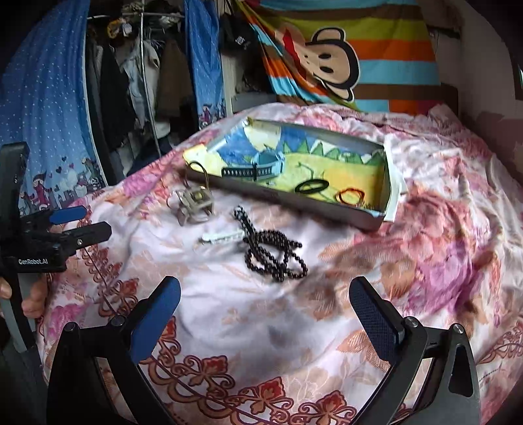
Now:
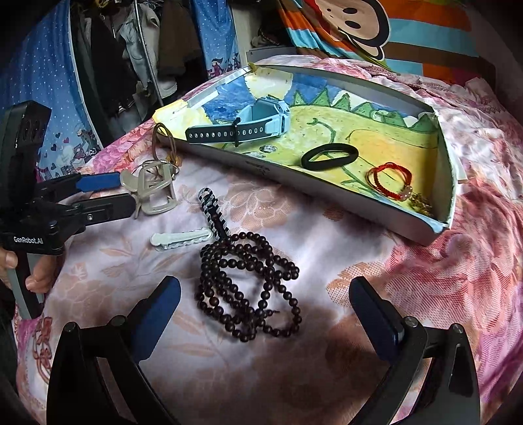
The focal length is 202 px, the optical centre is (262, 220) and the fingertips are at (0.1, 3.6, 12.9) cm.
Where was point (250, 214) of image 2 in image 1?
[267, 221]
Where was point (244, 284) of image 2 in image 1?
[273, 253]
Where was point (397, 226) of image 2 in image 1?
[355, 221]
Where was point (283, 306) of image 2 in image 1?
[296, 263]
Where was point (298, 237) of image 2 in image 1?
[297, 232]
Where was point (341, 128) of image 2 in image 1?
[317, 168]
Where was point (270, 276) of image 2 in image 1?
[286, 249]
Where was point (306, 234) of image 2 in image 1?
[301, 230]
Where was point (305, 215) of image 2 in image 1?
[299, 221]
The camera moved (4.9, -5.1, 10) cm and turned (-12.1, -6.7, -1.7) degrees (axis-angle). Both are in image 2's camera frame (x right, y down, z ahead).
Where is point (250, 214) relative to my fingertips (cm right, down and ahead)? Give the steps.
In image 1: (267, 221)
Lens distortion: small
With the camera's turn undone = (267, 221) rotated by (12.1, 6.7, 1.7) degrees = (292, 178)
Shift in x = 292 - 250 = 42 px
Pixels from centre = 292 - 262 = 30 px
Depth = (focal length * move right - pixels from centre * move ahead) / shift = (202 * 4.9 - 30 * 10) / 42 = (989.8 - 300) / 42 = 689.8 / 42 = 16.4 cm
Right of the camera = (x - centre x) * depth / focal length = (250 - 262) * 16.4 / 202 = -1.0 cm
Down from the camera = (y - centre y) * depth / focal length = (214 - 220) * 16.4 / 202 = -0.5 cm
Offset = (right, down, depth) - fingertips = (-1.0, -0.5, 16.4) - (0.1, 3.6, 12.9) = (-1.1, -4.1, 3.5) cm
If I closed now, would that point be between the fingertips? no
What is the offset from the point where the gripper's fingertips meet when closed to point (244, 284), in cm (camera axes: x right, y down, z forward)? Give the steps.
In image 1: (273, 253)
Lens distortion: small
With the camera's turn undone = (273, 253) rotated by (12.1, 6.7, 1.7) degrees = (296, 211)
Shift in y = 211 - 284 = -73 px
Pixels from centre = 211 - 220 = -9 px
Depth = (focal length * move down - pixels from centre * move ahead) / shift = (202 * (-5.1) - (-9) * 10) / (-73) = (-1030.2 - (-90)) / (-73) = -940.2 / (-73) = 12.9 cm
Right of the camera: about -1.2 cm
Down from the camera: about 4.3 cm
Offset = (right, down, depth) - fingertips = (-1.2, 4.3, 12.9) - (0.1, 3.6, 12.9) = (-1.3, 0.7, 0.0) cm
If I closed now, would that point be between the fingertips? yes
